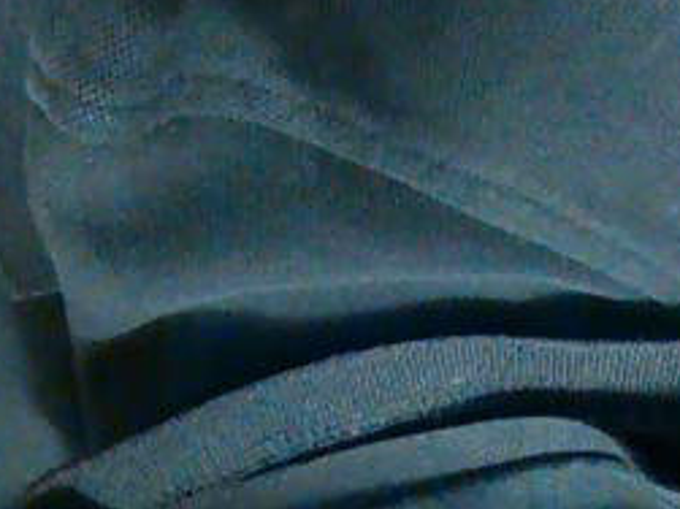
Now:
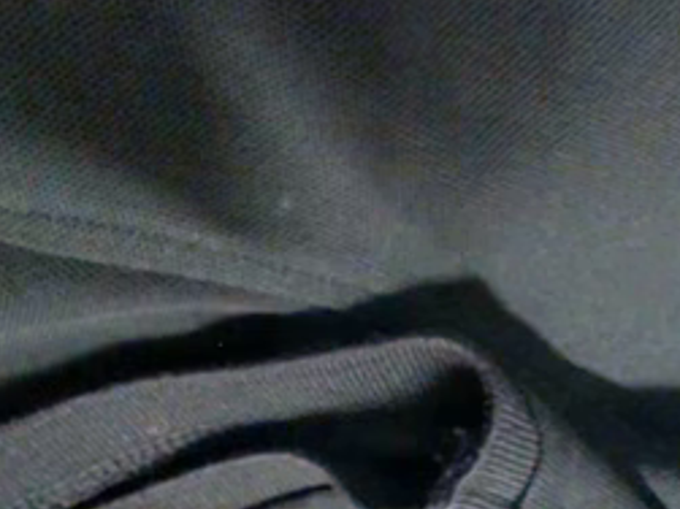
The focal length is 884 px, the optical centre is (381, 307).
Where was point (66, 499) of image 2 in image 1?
[357, 429]
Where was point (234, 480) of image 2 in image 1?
[512, 436]
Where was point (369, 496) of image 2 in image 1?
[651, 472]
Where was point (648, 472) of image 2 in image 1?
out of view
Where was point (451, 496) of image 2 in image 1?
out of view
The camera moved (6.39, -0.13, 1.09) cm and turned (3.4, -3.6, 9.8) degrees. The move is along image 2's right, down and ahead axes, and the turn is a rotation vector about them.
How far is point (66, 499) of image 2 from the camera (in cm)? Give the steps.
In image 1: (357, 429)
Lens distortion: small
With the camera's turn undone = (357, 429) rotated by (-3.4, 3.6, -9.8) degrees = (438, 480)
Shift in x = 438 - 66 = 372 px
Pixels from centre = 438 - 381 = 57 px
Depth = (focal length * move right - pixels from centre * move ahead) / shift = (884 * 6.39 - 57 * 1.09) / 372 = (5648.76 - 62.13) / 372 = 5586.63 / 372 = 15.0 cm
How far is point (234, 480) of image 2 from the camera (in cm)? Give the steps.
In image 1: (512, 436)
Lens distortion: small
With the camera's turn undone = (512, 436) rotated by (-3.4, 3.6, -9.8) degrees = (596, 462)
Shift in x = 596 - 234 = 362 px
Pixels from centre = 596 - 381 = 215 px
Depth = (focal length * move right - pixels from centre * move ahead) / shift = (884 * 6.39 - 215 * 1.09) / 362 = (5648.76 - 234.35) / 362 = 5414.41 / 362 = 15.0 cm
